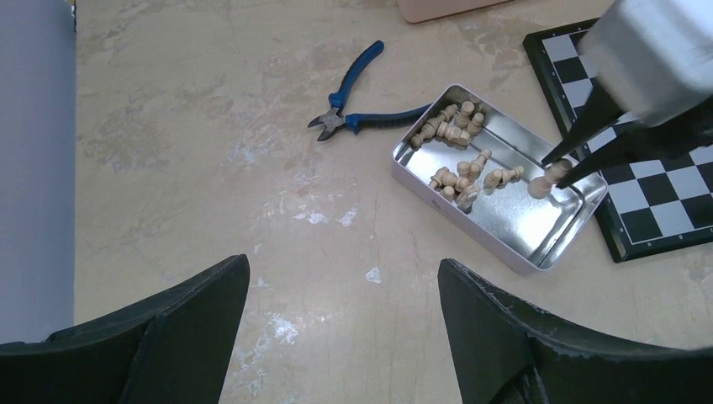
1. If this photo were rotated 90 degrees counterclockwise, would the metal tin seen at (525,227) end up nearer the bottom or top?
Top.
2. For the shortest reach from an image edge to the metal tin seen at (525,227), should the arm enter from the right or left edge?
Right.
